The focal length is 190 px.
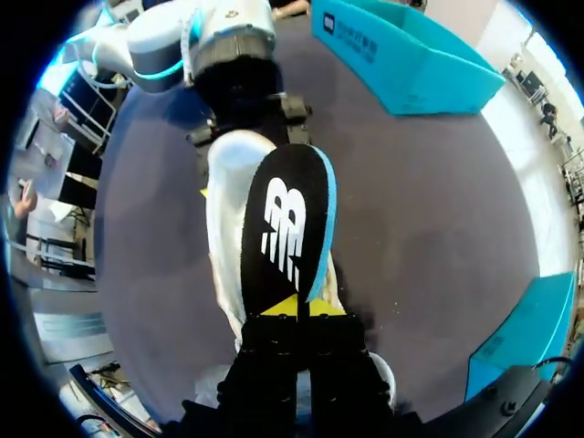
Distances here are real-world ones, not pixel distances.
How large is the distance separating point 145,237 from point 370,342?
1.135ft

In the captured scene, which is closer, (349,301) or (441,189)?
(349,301)

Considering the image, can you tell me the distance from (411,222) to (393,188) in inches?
1.91

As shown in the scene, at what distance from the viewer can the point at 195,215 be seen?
0.225m

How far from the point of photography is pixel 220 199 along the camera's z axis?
5.51 inches

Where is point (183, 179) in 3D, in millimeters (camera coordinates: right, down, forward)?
(-178, -66, 237)

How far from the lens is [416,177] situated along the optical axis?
0.746 ft

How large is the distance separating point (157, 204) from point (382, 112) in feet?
1.254

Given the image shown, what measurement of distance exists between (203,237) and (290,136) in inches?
6.27

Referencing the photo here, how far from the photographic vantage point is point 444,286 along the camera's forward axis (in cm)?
19.5

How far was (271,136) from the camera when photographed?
17.7 centimetres

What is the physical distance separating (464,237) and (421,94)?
0.222 meters

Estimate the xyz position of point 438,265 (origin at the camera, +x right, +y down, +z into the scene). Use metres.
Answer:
(0.173, 0.054, 0.202)

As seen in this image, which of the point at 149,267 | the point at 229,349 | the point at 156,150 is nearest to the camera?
the point at 229,349

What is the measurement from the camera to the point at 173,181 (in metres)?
0.238

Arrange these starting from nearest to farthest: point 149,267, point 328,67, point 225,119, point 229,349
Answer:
point 225,119 < point 229,349 < point 149,267 < point 328,67

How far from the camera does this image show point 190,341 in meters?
0.189

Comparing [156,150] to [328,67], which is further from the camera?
[328,67]

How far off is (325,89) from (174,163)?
27.5 cm

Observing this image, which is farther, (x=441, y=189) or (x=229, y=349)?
(x=441, y=189)

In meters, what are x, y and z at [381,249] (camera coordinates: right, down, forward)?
(0.089, 0.029, 0.210)

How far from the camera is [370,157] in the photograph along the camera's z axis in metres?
0.235

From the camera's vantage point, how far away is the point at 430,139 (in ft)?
0.792
